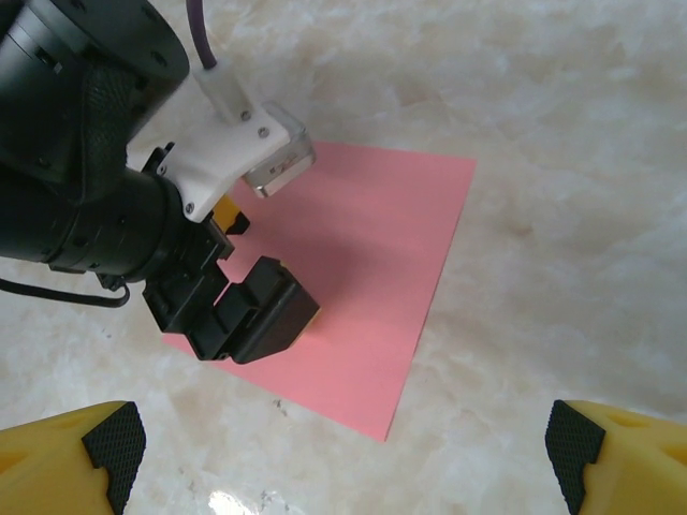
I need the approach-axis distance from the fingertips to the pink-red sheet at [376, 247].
Depth-wise, along the approach, the pink-red sheet at [376, 247] lies in front of the fingers by 20.5 centimeters.
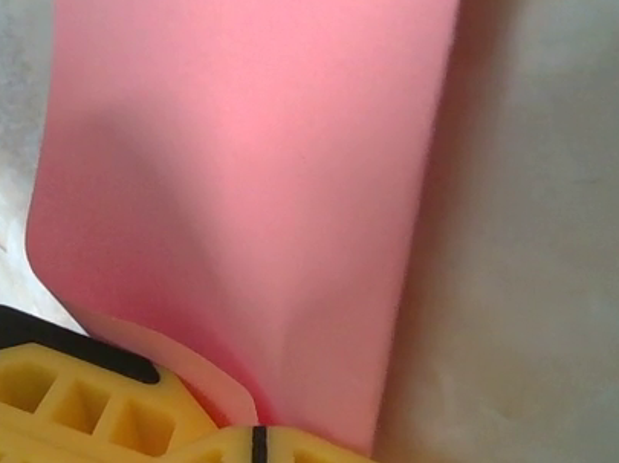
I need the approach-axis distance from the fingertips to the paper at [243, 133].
Depth-wise, along the approach, the paper at [243, 133] lies in front of the fingers by 2.0 centimeters.
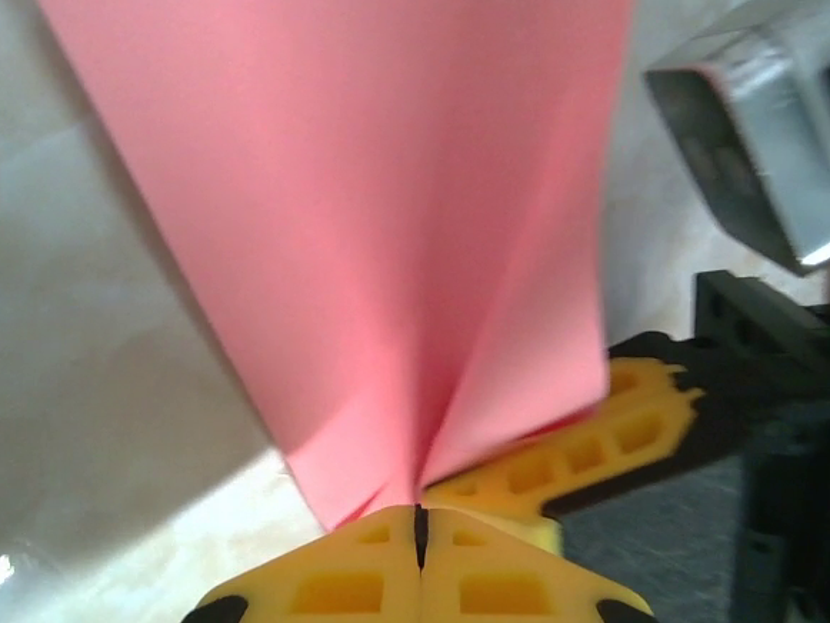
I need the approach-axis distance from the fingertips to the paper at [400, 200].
Depth-wise, along the approach, the paper at [400, 200] lies in front of the fingers by 3.9 centimeters.
